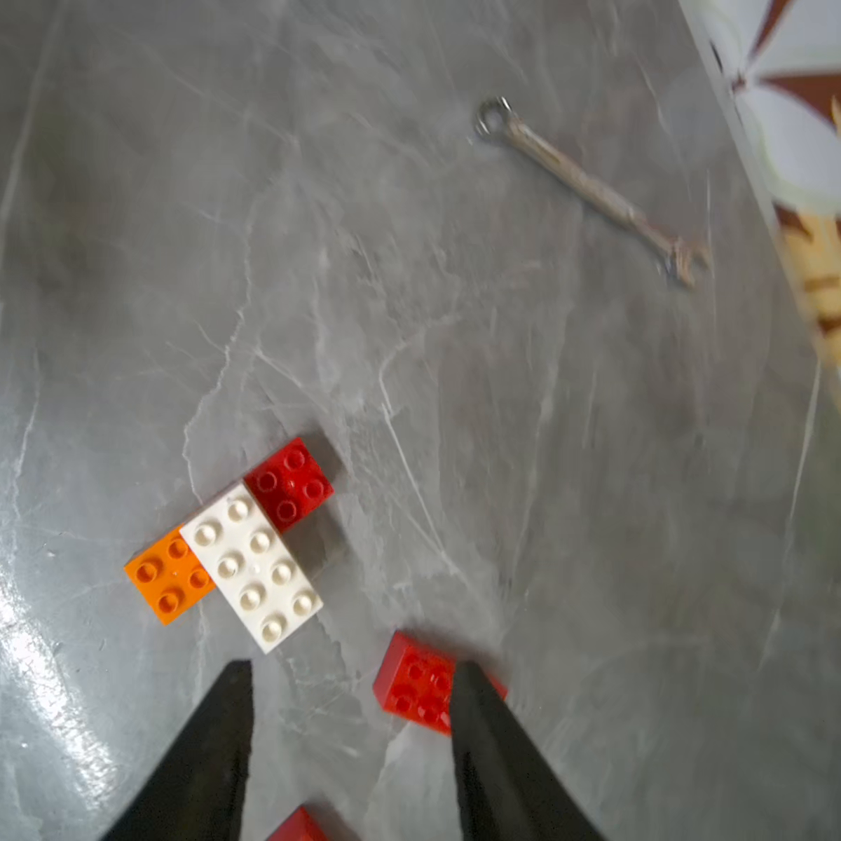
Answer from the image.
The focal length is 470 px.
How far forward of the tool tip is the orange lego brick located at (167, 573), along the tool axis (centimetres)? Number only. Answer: 10.0
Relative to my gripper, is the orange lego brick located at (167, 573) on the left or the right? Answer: left
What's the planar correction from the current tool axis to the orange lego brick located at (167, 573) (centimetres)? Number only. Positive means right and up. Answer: -8.5, -6.7
